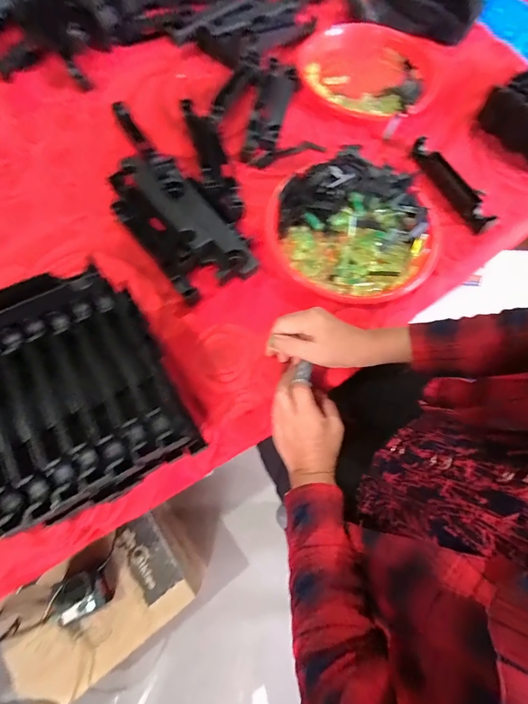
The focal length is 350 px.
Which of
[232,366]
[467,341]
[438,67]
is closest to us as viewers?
[467,341]

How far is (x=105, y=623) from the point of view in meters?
0.619

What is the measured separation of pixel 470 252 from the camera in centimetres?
55.3

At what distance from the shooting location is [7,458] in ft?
1.057

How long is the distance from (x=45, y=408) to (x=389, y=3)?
3.110 feet

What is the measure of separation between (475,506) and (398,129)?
64.3 cm

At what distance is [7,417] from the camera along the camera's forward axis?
33.7 centimetres

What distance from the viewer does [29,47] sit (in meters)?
0.614

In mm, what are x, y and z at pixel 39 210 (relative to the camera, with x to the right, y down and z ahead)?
(-353, -223, 549)

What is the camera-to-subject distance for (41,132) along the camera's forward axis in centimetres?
58.3

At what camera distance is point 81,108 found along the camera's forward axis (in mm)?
609

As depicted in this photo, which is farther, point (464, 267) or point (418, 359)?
point (464, 267)

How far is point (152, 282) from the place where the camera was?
51.0 cm

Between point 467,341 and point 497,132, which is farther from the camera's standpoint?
point 497,132

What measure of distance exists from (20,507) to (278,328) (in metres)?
0.313

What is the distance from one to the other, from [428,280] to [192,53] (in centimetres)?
59.9

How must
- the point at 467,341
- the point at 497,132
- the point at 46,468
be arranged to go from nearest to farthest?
the point at 46,468, the point at 467,341, the point at 497,132

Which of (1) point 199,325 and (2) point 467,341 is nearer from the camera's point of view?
(2) point 467,341

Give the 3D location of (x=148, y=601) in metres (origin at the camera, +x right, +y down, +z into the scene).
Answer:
(-0.215, 0.464, 0.651)

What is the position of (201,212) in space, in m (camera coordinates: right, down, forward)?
(-0.089, -0.199, 0.498)

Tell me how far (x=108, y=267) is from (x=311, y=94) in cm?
47.1

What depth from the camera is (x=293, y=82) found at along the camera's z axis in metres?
0.636

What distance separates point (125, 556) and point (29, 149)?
738 mm
